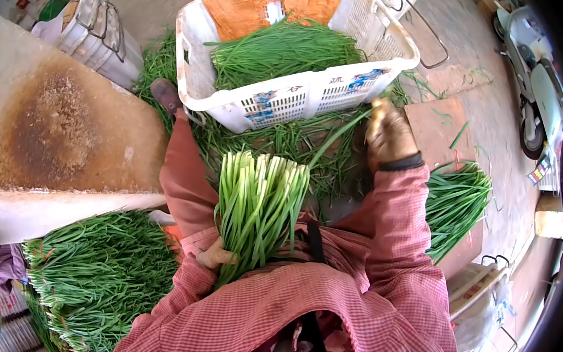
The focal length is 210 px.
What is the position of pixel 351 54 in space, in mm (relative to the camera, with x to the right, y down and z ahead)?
(292, -479, 700)

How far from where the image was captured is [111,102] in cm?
42.8

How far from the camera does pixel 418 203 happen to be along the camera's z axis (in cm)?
26.0

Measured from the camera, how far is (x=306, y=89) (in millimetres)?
516

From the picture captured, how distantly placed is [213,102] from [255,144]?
35.9cm

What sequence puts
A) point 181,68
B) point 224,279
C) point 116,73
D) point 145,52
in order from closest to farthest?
point 224,279
point 181,68
point 116,73
point 145,52

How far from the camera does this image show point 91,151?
0.312 m

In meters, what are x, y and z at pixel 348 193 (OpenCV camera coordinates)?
(0.271, 0.070, 0.804)

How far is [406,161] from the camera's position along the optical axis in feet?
0.848

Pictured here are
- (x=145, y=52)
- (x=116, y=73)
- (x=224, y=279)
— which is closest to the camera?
(x=224, y=279)

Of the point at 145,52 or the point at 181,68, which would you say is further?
the point at 145,52

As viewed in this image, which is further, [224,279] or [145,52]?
[145,52]

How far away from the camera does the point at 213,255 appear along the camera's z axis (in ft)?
1.070

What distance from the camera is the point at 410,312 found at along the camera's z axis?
18.0 centimetres

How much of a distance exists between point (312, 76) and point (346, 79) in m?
0.116

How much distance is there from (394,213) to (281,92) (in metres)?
0.384

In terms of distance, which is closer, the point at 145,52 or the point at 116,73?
the point at 116,73

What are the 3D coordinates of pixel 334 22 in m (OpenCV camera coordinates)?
(0.262, -0.691, 0.736)

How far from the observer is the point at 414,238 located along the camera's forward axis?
268mm

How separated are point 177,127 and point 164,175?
10.80 inches

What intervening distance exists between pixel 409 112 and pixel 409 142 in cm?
34.6

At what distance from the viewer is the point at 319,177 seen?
0.807 metres

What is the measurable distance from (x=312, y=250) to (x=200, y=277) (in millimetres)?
217
